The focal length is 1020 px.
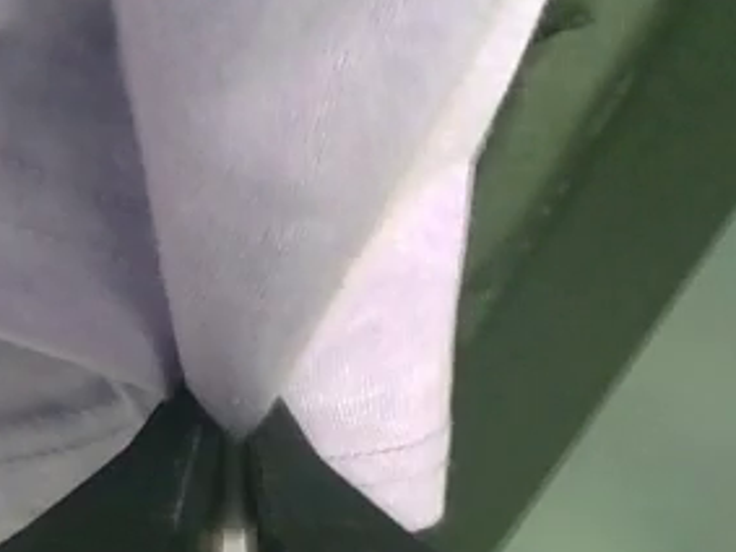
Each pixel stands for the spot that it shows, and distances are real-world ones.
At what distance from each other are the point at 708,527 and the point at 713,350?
0.273 ft

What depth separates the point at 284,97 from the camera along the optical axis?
0.102 m

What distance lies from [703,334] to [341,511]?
0.172m

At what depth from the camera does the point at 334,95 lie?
10.3 cm

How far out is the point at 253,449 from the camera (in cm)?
10.9

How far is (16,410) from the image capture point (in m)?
0.135

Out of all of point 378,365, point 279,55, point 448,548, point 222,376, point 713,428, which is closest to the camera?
point 279,55

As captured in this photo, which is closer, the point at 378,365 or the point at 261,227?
the point at 261,227

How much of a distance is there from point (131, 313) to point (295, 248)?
0.026 metres

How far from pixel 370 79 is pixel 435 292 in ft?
0.175

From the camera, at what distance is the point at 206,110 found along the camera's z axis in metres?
0.102

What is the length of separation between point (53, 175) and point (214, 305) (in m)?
0.025

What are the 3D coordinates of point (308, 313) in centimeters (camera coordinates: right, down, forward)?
(-0.7, 0.4, 12.0)

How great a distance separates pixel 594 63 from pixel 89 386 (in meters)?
0.097

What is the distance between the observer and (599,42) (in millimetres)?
172

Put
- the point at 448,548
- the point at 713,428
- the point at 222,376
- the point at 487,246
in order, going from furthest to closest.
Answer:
the point at 713,428, the point at 448,548, the point at 487,246, the point at 222,376

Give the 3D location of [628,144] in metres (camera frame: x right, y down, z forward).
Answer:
(0.046, -0.024, 0.190)

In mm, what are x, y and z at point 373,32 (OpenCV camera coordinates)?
(0, -24, 101)

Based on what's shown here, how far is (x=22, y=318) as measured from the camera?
12.0cm

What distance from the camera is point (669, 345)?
23.8cm

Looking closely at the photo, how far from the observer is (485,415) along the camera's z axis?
21.0cm

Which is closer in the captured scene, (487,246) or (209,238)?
(209,238)
